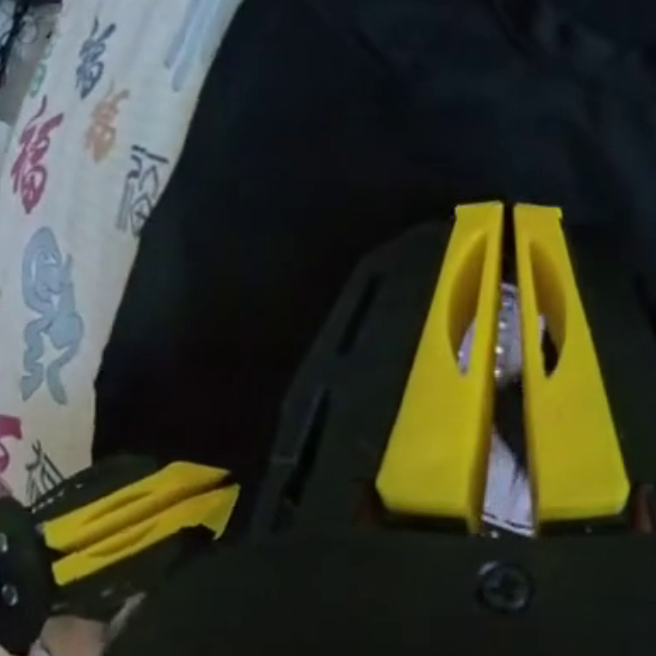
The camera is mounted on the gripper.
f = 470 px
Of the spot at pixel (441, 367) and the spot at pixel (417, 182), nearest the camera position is the spot at pixel (441, 367).
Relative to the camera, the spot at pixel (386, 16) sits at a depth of one hundred ninety-eight millimetres.
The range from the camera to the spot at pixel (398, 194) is one hundred ninety millimetres.
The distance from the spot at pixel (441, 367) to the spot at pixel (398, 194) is one hundred twenty-eight millimetres.
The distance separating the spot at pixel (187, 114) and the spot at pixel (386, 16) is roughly one hundred fifty-seven millimetres.
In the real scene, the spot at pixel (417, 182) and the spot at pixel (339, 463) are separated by one hundred forty-two millimetres, point to point.
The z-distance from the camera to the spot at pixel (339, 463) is seventy-three millimetres.
